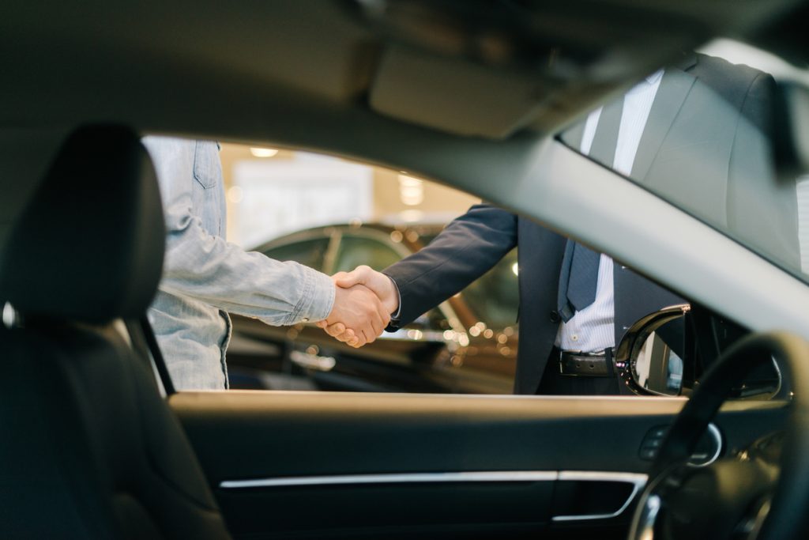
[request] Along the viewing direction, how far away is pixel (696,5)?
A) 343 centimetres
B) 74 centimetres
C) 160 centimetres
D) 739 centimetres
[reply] C
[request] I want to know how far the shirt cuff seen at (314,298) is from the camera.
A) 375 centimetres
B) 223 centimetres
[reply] B
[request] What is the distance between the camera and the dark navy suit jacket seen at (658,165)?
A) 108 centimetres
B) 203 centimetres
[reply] B
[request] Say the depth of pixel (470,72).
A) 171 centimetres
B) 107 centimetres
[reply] A
